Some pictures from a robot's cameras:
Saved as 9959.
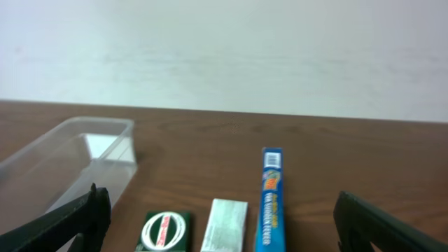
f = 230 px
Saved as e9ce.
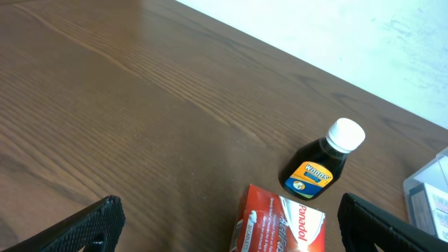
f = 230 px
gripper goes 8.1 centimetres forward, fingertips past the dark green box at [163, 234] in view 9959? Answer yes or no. No
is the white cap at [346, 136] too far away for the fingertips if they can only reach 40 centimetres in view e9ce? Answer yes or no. No
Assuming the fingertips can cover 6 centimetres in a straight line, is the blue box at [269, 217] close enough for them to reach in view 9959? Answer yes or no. No
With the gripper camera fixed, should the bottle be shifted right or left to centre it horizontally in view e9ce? Left
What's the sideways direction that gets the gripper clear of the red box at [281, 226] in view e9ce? Left
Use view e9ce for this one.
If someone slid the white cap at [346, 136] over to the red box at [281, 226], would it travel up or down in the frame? Down
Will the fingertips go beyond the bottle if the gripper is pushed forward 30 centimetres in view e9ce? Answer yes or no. Yes
